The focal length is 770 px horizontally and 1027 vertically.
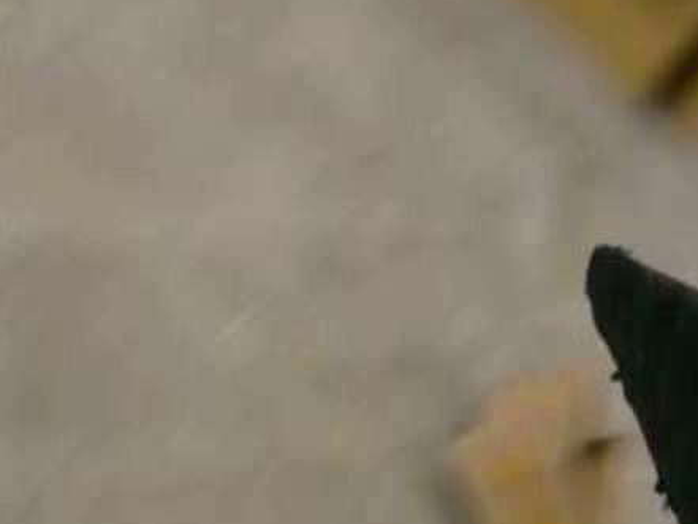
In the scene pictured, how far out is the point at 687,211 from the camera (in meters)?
0.956

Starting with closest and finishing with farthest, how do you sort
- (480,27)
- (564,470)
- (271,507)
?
(271,507) → (564,470) → (480,27)

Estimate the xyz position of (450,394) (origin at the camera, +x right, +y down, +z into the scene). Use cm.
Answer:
(7.0, 7.2, 57.2)

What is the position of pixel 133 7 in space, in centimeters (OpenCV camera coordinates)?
(-16.8, -14.9, 58.1)

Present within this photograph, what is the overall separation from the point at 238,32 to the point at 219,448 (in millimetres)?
305

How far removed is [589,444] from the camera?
22.30 inches

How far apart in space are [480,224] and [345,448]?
0.872 ft

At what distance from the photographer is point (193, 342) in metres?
0.463

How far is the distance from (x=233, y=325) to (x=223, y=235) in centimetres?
5.7

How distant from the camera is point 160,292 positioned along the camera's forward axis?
0.466 metres

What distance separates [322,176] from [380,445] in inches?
7.00

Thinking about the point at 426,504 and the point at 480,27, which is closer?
the point at 426,504

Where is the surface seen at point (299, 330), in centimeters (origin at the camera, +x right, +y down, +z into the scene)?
(-3.5, 3.4, 51.9)

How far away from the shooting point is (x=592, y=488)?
55.6 centimetres

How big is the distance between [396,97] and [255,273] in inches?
10.30

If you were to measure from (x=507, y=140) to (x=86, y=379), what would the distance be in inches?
20.34

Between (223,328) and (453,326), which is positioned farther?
(453,326)

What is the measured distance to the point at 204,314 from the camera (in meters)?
0.478

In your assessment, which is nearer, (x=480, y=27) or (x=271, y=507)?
(x=271, y=507)

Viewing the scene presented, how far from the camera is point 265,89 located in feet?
2.054

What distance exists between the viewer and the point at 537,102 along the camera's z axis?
882mm

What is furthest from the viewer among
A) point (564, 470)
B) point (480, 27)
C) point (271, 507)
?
point (480, 27)

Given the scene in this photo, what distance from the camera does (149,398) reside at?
0.425 metres
